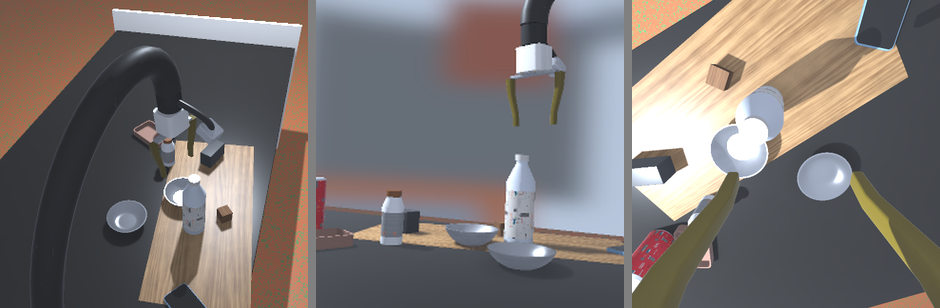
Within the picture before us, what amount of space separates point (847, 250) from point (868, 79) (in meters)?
0.434

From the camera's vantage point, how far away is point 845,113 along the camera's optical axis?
38.8 cm

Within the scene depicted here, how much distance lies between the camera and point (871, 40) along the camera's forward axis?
332mm

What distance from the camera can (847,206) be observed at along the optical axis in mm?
479

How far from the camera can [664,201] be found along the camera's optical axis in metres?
0.464

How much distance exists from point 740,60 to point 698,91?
98 millimetres

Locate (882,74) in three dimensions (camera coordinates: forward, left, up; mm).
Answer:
(361, -175, 145)

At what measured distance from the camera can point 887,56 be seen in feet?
1.145

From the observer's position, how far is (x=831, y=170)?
0.434m

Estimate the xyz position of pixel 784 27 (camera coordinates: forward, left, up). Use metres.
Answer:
(0.329, 0.003, 0.211)

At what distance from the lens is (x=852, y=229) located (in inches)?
19.96

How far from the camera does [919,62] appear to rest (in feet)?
1.160

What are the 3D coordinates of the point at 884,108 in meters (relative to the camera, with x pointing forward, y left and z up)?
(0.386, -0.192, 0.088)

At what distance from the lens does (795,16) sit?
0.323 metres

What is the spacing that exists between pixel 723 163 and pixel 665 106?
6.00 inches
